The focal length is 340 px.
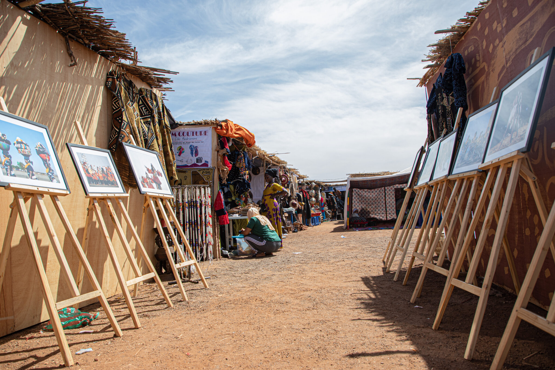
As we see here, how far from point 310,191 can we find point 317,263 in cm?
1118

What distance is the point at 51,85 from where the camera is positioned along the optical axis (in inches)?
142

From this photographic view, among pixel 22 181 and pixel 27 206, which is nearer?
pixel 22 181

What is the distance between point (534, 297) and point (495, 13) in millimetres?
2928

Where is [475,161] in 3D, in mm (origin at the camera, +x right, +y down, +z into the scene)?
(1722, -206, 2939)

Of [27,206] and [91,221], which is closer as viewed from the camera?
[27,206]

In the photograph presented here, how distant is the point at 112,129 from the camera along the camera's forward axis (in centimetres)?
450

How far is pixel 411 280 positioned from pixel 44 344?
4099mm

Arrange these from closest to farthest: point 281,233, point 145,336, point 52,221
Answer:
point 145,336 → point 52,221 → point 281,233

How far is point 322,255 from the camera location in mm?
7000

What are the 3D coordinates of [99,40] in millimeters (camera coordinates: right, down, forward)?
(-2147, -1744, 4129)

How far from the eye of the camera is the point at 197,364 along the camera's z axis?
2.27 metres

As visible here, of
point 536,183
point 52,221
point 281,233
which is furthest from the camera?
point 281,233

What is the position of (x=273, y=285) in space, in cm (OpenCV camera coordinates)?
(-5, 135, 453)

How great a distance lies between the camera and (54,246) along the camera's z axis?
2.59 m

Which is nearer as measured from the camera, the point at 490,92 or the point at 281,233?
the point at 490,92

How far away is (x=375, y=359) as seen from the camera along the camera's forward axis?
221 cm

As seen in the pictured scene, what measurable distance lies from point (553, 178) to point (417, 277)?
2315 millimetres

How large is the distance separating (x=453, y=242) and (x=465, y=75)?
2.54 meters

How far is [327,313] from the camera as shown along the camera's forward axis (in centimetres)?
323

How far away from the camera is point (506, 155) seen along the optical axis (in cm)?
227

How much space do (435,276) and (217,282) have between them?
304 cm

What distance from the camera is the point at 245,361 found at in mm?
2288
